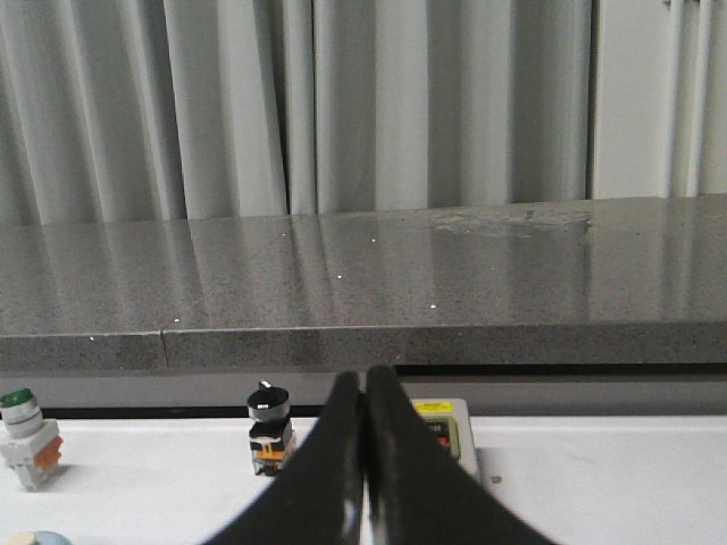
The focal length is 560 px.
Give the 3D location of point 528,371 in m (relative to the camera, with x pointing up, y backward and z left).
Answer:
(-0.104, -0.520, -0.156)

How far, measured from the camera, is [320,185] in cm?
111.1

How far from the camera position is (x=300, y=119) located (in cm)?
107.3

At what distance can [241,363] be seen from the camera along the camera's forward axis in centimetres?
53.9

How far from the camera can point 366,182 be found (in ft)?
3.76

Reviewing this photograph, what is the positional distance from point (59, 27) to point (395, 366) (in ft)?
3.40

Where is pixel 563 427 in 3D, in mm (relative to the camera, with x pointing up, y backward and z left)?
(-151, -506, -183)

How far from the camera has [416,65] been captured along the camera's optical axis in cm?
104.0

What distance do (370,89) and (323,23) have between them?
150 mm

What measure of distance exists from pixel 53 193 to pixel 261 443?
99.0cm

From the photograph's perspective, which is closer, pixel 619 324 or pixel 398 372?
pixel 619 324

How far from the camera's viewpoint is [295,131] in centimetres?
108.2

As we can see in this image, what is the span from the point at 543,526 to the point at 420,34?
2.841 ft

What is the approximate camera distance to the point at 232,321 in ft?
1.82

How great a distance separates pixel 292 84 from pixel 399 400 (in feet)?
3.38

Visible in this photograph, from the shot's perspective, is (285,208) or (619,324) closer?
(619,324)

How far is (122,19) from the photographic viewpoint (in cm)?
110.2

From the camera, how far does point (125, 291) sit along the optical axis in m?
0.69

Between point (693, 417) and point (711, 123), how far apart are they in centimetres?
69.8

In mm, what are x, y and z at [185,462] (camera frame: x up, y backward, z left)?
(-179, -496, 153)

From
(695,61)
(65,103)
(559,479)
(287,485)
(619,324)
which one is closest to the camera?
(287,485)

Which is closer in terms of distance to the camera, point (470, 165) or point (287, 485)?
point (287, 485)

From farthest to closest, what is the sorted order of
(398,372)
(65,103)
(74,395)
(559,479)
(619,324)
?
(65,103) → (74,395) → (398,372) → (619,324) → (559,479)
